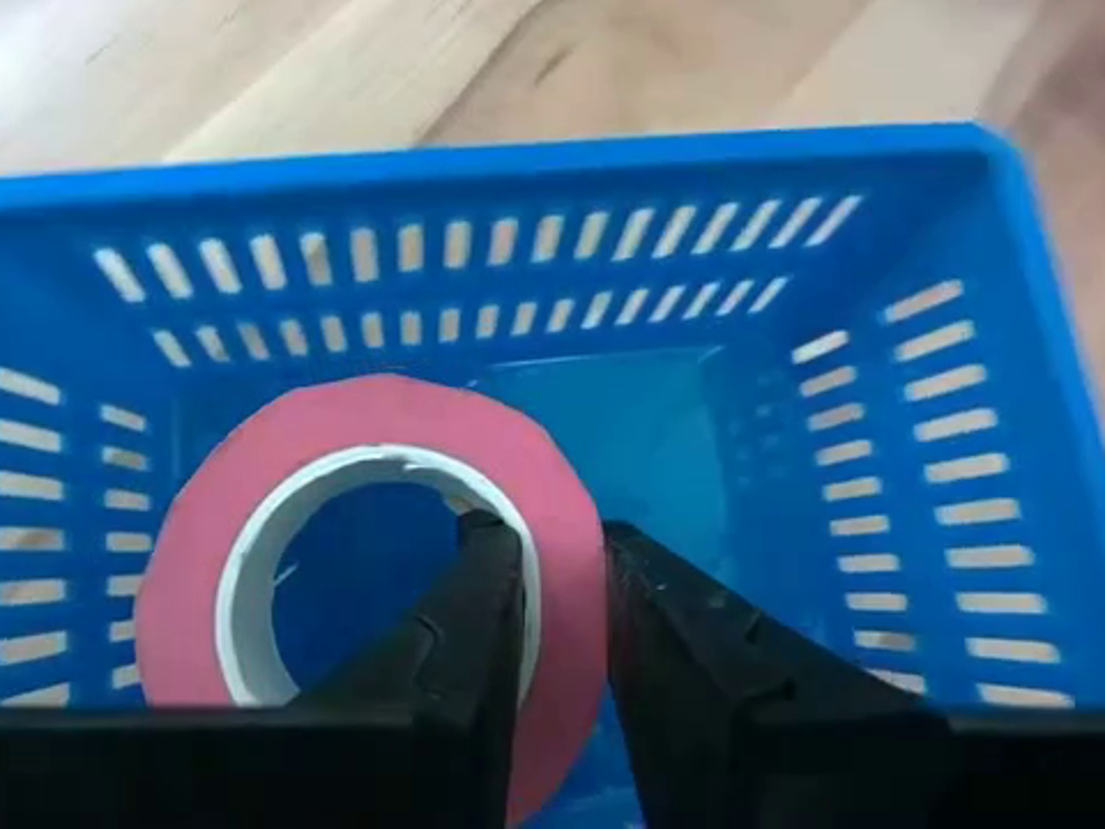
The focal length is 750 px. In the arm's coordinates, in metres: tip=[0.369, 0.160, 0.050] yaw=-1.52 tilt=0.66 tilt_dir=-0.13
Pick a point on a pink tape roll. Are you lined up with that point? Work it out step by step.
Pink tape roll: at (348, 461)
Where the gripper would land if lowered vertically: (561, 551)
Error right in the image ≈ -0.031 m
Error up in the image ≈ 0.013 m
Image right, in the arm's axes = (cos(yaw), sin(yaw)) = (cos(-1.52), sin(-1.52)) = (0.051, -0.999)
Image up, in the arm's axes = (-sin(yaw), cos(yaw)) = (0.999, 0.051)
Move = error right × image right + error up × image up = -0.031 × (0.051, -0.999) + 0.013 × (0.999, 0.051) = (0.011, 0.032) m
Target = tip + move = (0.369, 0.160) + (0.011, 0.032) = (0.380, 0.192) m
Distance to move = √(0.011² + 0.032²) = 0.034 m
Lined up (within 0.02 m)? 0.034 ≥ 0.02, so no
